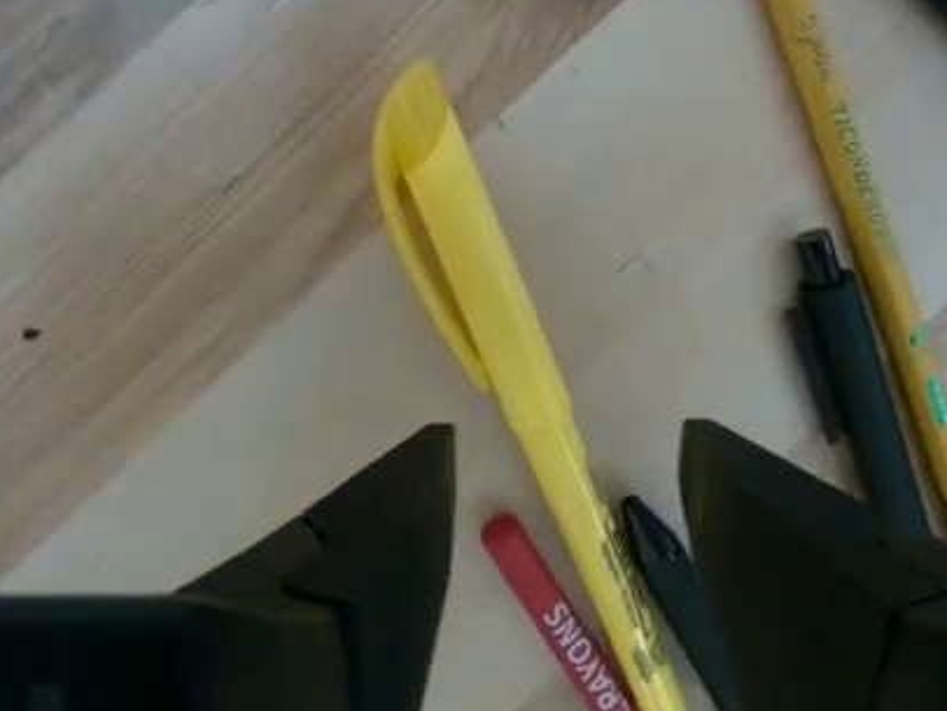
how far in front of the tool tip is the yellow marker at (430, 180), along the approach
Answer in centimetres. 2.2
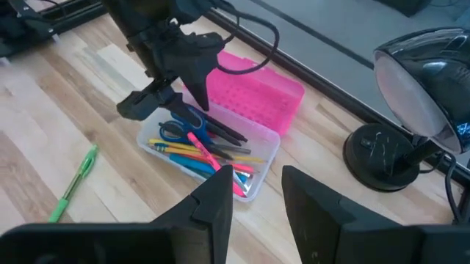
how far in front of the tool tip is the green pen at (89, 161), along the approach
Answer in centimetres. 25.8
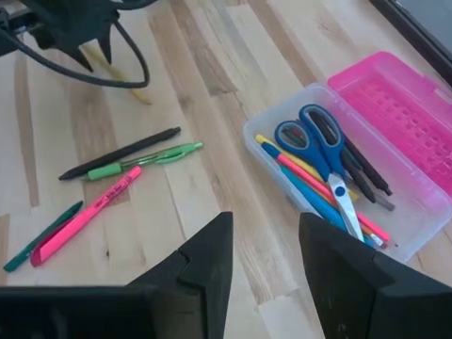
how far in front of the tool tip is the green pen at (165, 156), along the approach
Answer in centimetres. 24.4
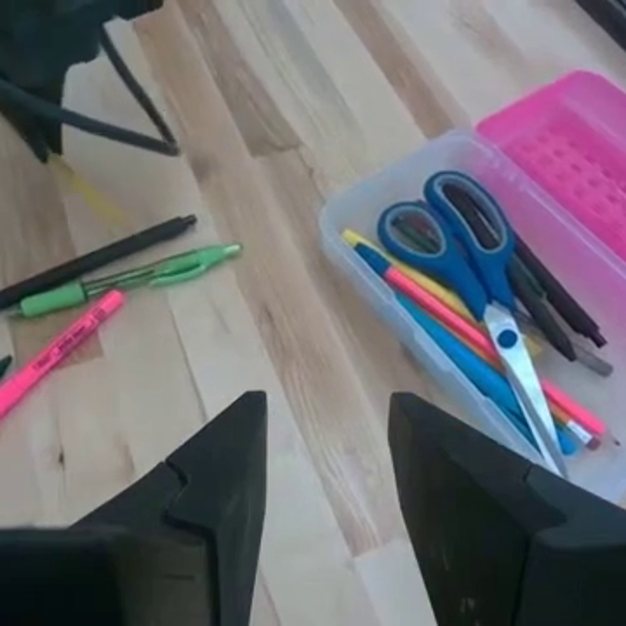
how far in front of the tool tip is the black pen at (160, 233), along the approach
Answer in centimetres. 25.4
